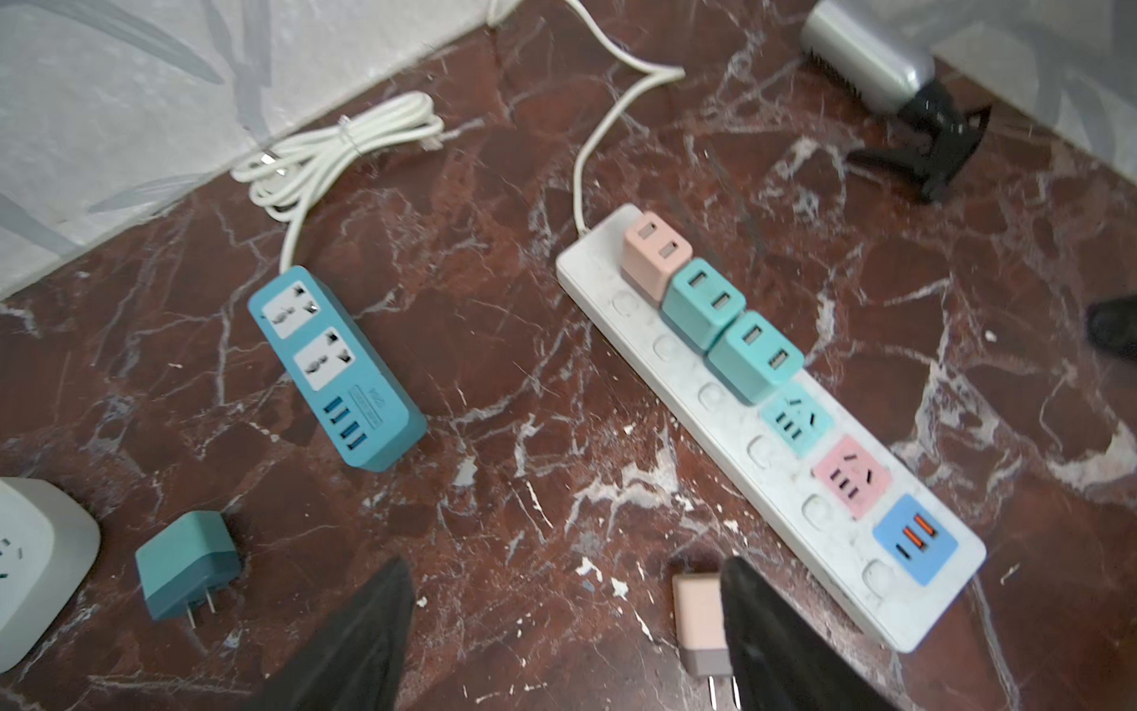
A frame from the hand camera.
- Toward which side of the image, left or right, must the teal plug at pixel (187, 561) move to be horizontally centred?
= right
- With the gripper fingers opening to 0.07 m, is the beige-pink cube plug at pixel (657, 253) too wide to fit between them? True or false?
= false
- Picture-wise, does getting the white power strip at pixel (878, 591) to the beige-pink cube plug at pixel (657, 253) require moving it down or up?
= up
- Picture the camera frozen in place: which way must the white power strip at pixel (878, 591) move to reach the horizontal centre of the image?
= left
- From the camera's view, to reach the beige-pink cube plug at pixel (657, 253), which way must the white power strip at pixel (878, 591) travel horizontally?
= left
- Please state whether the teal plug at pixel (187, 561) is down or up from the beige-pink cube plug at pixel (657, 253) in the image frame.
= down
